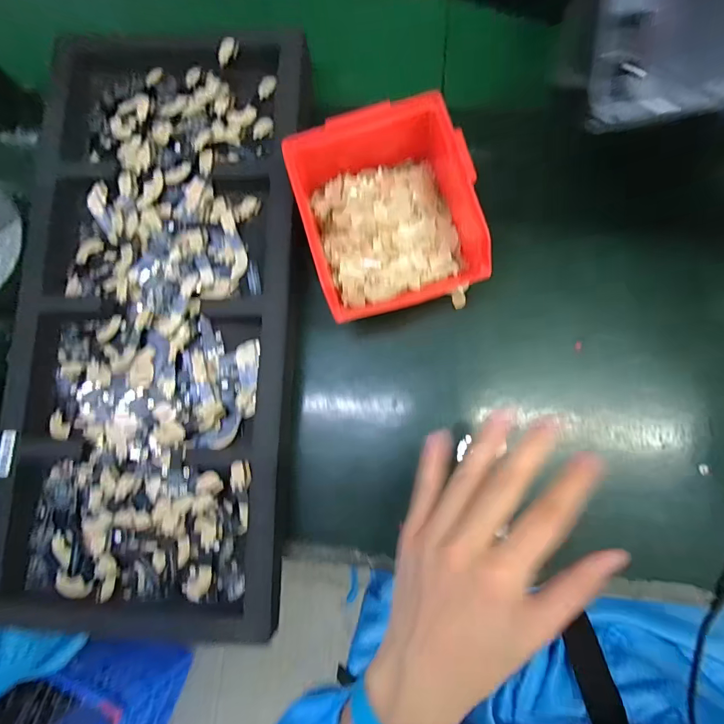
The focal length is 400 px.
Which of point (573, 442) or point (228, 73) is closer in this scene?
point (573, 442)

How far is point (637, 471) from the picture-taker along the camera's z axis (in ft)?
0.954

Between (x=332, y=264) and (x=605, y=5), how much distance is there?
22.1 cm

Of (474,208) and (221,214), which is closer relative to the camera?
(474,208)

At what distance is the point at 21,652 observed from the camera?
0.471 m

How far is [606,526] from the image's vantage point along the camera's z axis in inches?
11.31

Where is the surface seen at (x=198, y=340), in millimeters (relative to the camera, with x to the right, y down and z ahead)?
(-131, -16, 338)

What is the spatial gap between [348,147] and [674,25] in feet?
0.673

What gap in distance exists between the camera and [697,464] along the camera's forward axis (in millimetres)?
288

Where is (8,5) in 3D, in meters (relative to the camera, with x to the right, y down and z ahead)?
(-0.273, -0.274, 0.354)

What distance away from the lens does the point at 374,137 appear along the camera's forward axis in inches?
12.65

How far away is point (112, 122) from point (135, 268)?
0.140m

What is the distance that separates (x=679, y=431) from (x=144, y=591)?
426mm

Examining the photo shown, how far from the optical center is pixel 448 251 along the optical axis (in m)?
0.324

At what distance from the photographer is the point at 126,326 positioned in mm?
341

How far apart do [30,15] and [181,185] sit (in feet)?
0.561

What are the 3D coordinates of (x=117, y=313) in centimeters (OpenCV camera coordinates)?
(-19.7, -3.7, 34.4)

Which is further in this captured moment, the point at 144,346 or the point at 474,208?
the point at 144,346

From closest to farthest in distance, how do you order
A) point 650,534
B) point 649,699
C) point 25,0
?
point 650,534, point 649,699, point 25,0

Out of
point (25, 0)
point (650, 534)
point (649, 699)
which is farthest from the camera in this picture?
point (25, 0)

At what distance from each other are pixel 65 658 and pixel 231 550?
1.705 ft

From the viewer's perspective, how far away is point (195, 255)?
35.0 centimetres

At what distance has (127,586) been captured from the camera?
303mm
